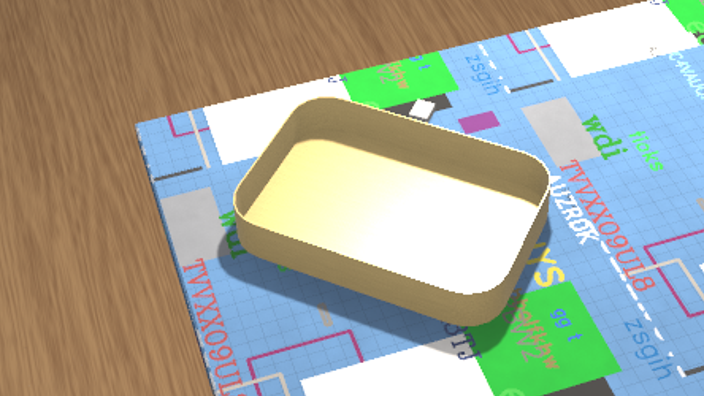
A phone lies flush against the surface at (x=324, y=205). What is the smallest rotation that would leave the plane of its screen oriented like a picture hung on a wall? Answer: approximately 90°
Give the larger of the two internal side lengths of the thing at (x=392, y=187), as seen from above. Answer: approximately 23.7 centimeters
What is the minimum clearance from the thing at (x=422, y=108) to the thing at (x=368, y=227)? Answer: approximately 2.3 centimeters
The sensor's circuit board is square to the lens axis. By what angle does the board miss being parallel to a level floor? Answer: approximately 43°
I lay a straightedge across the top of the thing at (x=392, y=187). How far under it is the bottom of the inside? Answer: approximately 3.9 centimeters
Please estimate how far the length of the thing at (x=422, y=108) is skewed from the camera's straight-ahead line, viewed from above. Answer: approximately 25°
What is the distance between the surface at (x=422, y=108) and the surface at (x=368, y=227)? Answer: approximately 14.7 centimeters
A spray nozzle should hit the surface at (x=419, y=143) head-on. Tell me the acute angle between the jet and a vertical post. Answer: approximately 90°
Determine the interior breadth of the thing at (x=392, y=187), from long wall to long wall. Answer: approximately 16.2 centimeters
